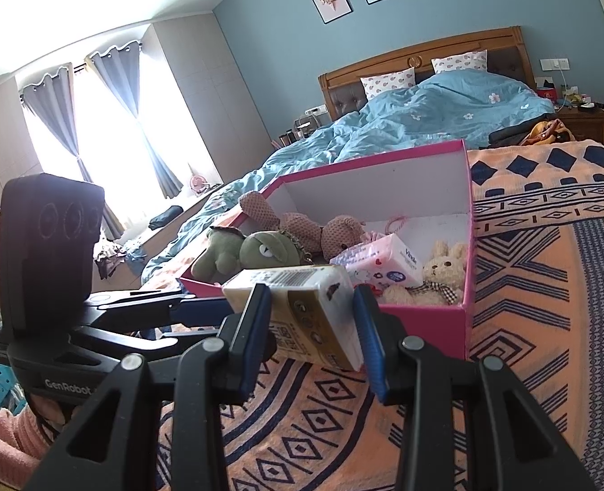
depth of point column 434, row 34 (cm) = 139.1
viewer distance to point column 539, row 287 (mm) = 187
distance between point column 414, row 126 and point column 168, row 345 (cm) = 125.7
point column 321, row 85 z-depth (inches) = 84.8
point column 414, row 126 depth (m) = 1.075
